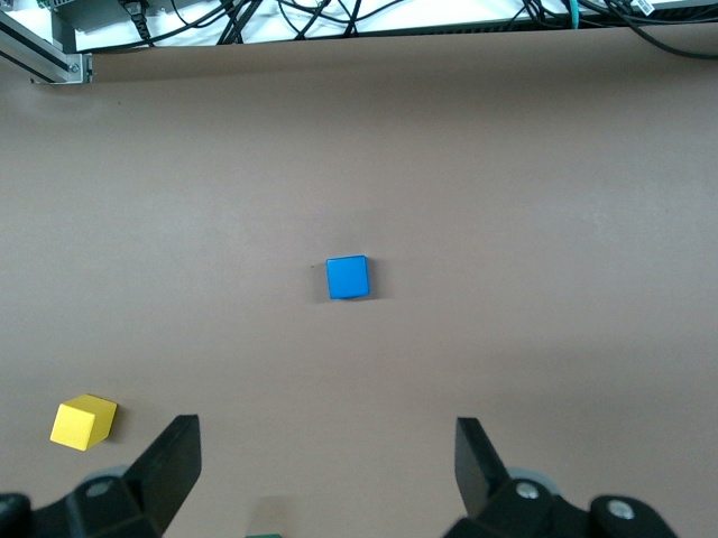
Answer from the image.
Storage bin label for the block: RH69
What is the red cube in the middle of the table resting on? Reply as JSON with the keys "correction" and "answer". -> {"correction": "The cube in the middle of the table is blue, not red.", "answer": "It is resting on the plain tabletop."}
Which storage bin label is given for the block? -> RH69
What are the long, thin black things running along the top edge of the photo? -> They are black cables.
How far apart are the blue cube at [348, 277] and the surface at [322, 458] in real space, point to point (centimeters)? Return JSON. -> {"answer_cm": 25.6}
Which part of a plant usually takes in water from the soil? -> The roots
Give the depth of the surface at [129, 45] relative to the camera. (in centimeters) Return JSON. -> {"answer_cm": 59.2}
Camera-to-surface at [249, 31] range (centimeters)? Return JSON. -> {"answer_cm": 59.0}
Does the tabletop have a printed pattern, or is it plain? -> The tabletop is plain, with no printed pattern.
